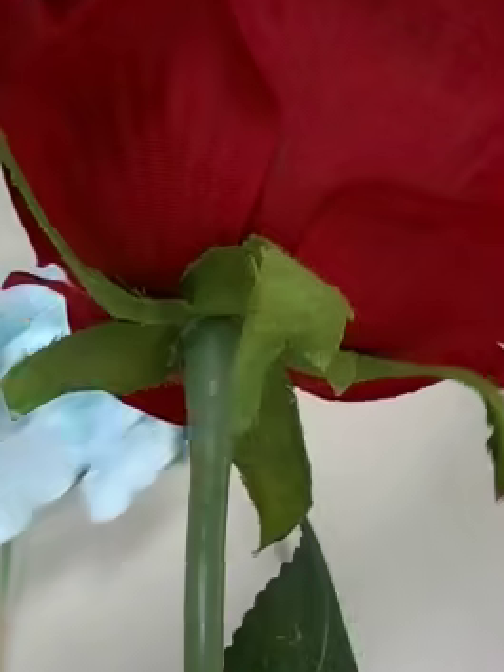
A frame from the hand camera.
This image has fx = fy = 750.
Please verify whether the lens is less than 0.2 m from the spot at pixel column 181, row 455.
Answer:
No
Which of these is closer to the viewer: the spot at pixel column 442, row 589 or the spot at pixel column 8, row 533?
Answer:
spot at pixel column 8, row 533
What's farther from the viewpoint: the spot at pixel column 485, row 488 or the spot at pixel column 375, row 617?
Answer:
spot at pixel column 485, row 488
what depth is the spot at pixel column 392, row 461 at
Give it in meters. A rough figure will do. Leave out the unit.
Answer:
0.56
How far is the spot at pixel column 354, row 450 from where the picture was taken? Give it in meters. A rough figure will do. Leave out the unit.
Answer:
0.54
